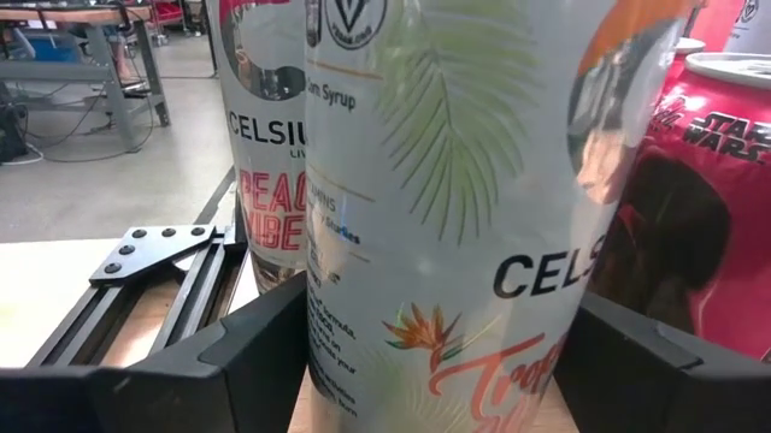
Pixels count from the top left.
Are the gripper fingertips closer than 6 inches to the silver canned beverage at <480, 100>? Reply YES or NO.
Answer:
YES.
